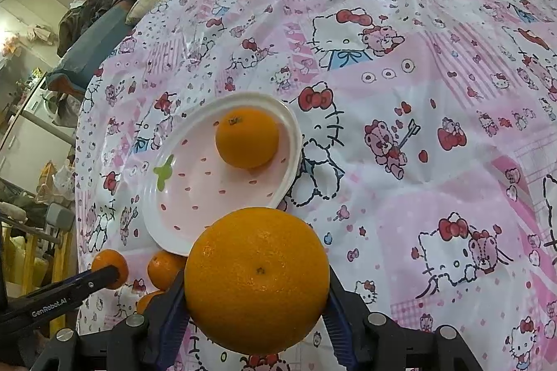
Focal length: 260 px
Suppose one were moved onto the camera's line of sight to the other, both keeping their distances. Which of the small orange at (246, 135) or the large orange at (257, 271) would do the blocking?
the large orange
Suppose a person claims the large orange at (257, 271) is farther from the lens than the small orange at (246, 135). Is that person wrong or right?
wrong
